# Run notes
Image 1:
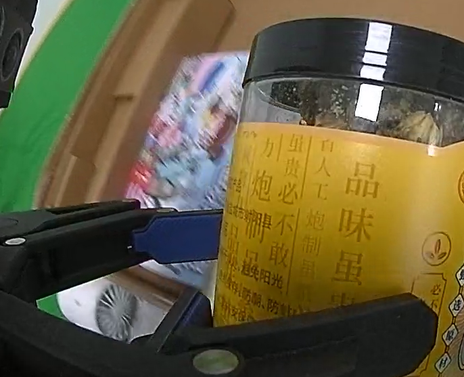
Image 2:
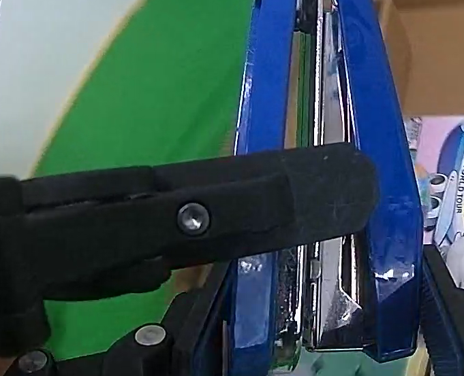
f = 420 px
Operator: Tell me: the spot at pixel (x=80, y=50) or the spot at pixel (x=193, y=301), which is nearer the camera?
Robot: the spot at pixel (x=193, y=301)
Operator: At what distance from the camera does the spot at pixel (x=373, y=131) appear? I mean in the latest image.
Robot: 0.119 metres
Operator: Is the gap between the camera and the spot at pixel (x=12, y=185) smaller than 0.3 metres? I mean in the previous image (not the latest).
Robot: no
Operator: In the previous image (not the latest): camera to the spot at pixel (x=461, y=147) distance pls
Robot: 0.089 metres
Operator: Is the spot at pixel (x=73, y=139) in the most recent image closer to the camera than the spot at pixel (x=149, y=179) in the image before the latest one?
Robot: no
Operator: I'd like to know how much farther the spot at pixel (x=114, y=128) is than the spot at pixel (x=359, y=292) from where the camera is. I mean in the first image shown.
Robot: 0.302 metres
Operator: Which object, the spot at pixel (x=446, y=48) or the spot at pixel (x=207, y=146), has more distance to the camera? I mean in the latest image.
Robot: the spot at pixel (x=207, y=146)
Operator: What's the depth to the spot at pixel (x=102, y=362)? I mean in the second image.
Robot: 0.080 metres
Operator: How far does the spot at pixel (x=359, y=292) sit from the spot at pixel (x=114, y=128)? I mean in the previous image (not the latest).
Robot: 0.346 metres
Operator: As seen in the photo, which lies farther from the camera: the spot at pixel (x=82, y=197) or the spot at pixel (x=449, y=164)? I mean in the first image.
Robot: the spot at pixel (x=82, y=197)
